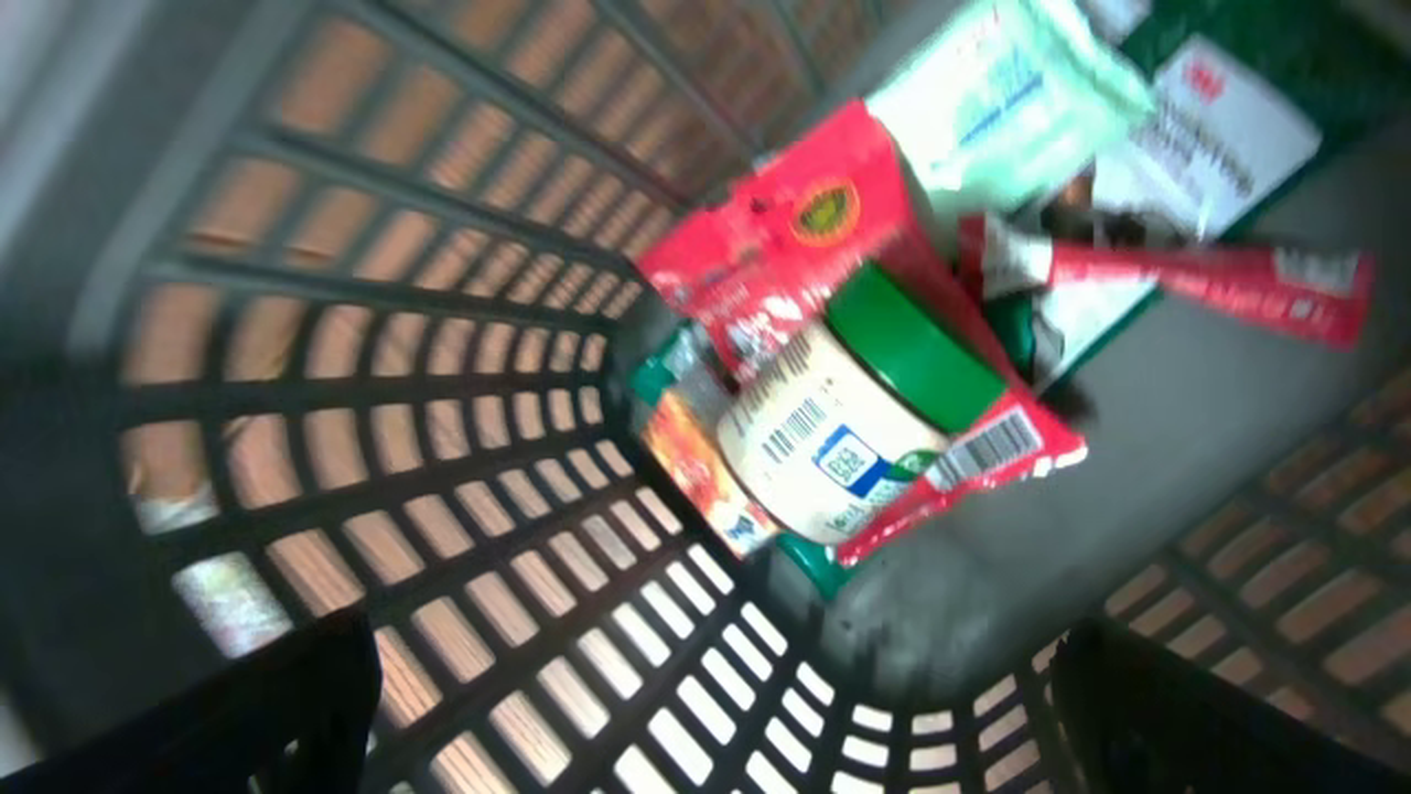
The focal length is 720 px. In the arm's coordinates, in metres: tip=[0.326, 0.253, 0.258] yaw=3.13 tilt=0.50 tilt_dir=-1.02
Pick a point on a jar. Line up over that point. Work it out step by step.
Jar: at (834, 428)
Going straight down, the gripper lands at: (831, 488)
Gap right in the picture ≈ 0.001 m
Gap up in the picture ≈ 0.019 m
Picture right, in the arm's axes = (cos(yaw), sin(yaw)) = (cos(3.13), sin(3.13)) = (-1.000, 0.012)
Picture up, in the arm's axes = (-sin(yaw), cos(yaw)) = (-0.012, -1.000)
Move = gap right · picture right + gap up · picture up = 0.001 · (-1.000, 0.012) + 0.019 · (-0.012, -1.000) = (-0.001, -0.019) m
New position = tip + move = (0.326, 0.253) + (-0.001, -0.019) = (0.325, 0.234) m
Distance to move = √((-0.001)² + (-0.019)²) = 0.019 m
Lined up before the move (within 0.02 m)? 0.019 < 0.02, so yes
